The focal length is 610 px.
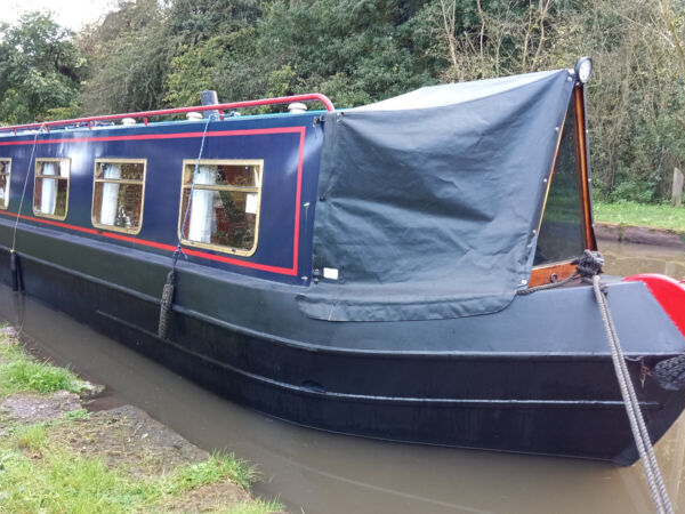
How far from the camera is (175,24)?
717 inches

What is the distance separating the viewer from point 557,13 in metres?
13.4

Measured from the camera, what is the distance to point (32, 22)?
21.0 meters

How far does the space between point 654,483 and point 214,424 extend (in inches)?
120

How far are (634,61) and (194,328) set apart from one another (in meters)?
12.5

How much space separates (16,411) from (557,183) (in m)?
3.47

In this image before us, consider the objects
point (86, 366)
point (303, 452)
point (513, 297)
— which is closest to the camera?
point (513, 297)

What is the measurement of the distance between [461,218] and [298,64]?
13502 millimetres

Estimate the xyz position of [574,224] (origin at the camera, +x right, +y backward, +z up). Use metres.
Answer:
(1.53, -4.00, 0.21)

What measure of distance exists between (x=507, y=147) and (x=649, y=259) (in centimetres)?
686

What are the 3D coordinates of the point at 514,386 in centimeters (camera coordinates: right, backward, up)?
(92, -325, -69)

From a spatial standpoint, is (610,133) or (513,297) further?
(610,133)

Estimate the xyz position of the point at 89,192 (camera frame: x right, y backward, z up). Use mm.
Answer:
(-2635, -6367, 672)

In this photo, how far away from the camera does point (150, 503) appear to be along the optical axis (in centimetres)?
265

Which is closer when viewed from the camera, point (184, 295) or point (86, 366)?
point (184, 295)

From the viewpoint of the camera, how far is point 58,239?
6690 millimetres

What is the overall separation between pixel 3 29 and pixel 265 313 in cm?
2173

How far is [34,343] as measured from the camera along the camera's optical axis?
6.30 meters

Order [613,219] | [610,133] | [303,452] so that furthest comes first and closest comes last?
[610,133] → [613,219] → [303,452]

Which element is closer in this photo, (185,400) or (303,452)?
(303,452)

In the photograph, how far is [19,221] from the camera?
7.97 m

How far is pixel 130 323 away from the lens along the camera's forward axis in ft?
18.3

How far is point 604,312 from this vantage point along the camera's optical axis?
9.60 feet
